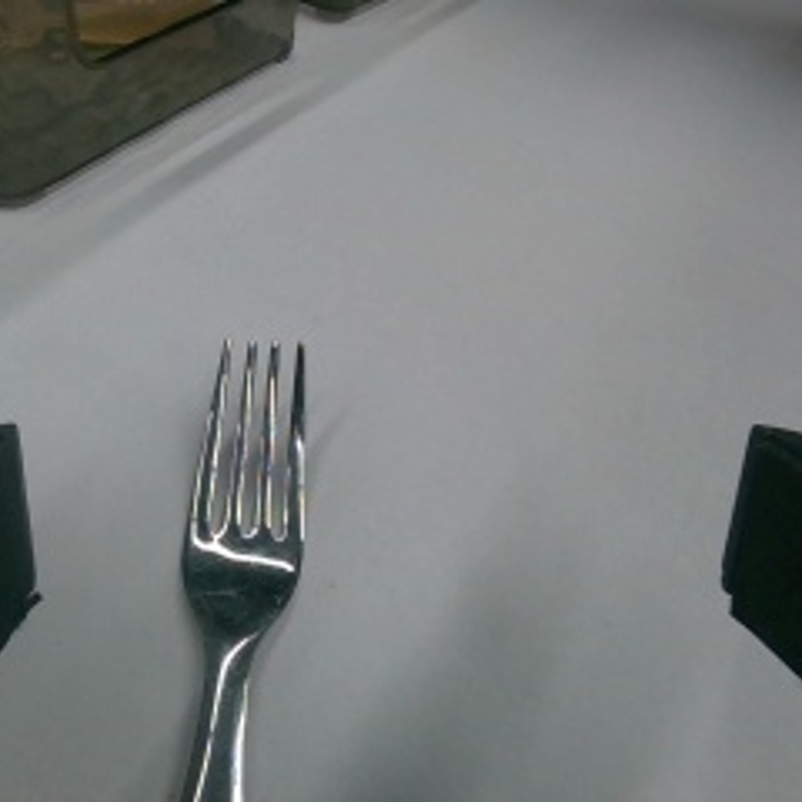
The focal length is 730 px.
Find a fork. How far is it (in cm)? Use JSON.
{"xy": [248, 536], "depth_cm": 15.3}
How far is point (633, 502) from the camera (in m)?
0.169
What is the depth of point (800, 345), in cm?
21.1
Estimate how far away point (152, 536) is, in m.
0.152
